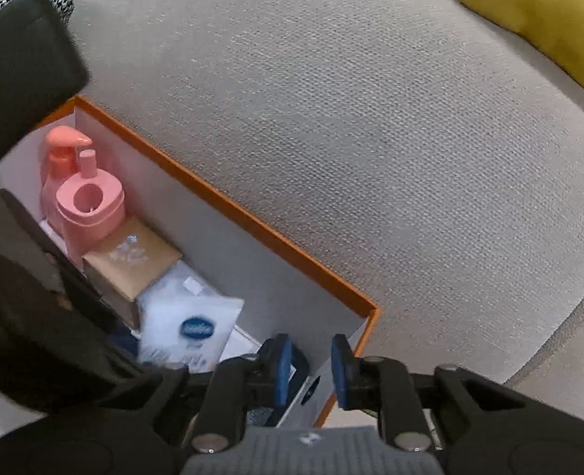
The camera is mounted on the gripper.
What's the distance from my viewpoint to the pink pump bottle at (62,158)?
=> about 0.220 metres
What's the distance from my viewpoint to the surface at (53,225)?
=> about 0.256 metres
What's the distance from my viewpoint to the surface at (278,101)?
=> about 0.196 metres
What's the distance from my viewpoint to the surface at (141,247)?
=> about 0.237 metres
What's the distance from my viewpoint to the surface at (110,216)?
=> about 0.228 metres
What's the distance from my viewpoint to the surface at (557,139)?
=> about 0.157 metres
